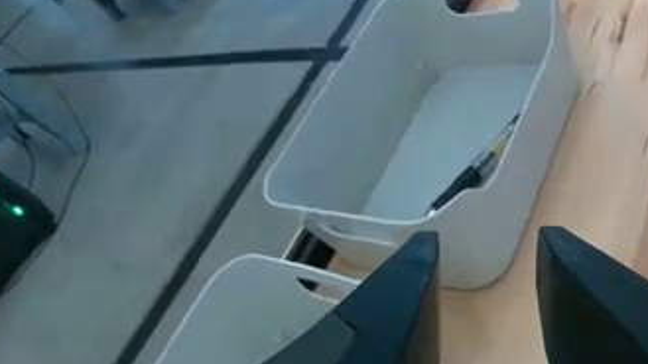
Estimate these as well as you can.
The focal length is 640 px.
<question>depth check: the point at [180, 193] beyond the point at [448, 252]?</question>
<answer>yes</answer>
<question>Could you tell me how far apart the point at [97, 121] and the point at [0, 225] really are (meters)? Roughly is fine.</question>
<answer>0.7 metres</answer>
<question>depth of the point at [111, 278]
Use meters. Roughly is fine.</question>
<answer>It's roughly 2.2 metres from the lens.</answer>
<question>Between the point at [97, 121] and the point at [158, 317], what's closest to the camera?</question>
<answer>The point at [158, 317], by the look of it.</answer>
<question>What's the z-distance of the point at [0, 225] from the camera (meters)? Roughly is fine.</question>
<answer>Depth: 2.5 metres.</answer>
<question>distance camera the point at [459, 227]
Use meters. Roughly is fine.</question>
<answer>Close to 0.3 metres.</answer>
